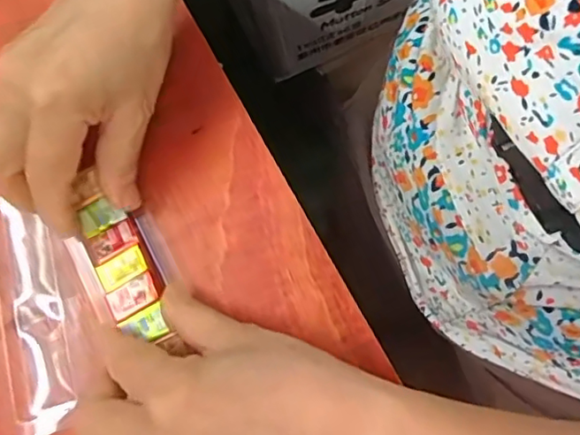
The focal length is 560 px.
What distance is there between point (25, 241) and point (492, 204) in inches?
10.30

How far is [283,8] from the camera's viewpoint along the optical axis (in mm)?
541

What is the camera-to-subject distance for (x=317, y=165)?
0.961 metres

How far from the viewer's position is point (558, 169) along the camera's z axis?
22.1 centimetres

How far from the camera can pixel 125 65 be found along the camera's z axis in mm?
255

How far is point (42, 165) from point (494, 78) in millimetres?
203

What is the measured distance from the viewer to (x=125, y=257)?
300mm

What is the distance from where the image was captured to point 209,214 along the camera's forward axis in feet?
1.025

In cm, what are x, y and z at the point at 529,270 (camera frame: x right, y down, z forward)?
(13.3, 2.9, 30.3)

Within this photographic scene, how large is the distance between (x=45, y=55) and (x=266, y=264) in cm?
14.6

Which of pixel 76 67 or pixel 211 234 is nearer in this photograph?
pixel 76 67

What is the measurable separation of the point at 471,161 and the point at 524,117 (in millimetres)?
95

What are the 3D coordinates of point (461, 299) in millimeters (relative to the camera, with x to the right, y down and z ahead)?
(119, 56, 381)

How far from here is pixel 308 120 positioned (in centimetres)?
94.4

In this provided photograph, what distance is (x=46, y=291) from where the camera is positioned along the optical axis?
0.307 m

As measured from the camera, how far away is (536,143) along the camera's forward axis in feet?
0.746

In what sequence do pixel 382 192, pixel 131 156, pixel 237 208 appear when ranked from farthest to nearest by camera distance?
pixel 382 192 → pixel 237 208 → pixel 131 156

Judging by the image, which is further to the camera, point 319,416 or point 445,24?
point 445,24

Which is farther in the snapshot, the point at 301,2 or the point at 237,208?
the point at 301,2

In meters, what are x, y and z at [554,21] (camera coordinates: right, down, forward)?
(0.098, -0.073, 0.198)

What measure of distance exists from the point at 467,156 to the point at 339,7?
32.1 centimetres

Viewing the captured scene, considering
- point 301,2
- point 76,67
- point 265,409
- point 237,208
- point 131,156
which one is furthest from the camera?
point 301,2

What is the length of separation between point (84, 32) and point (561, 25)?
19.4 cm
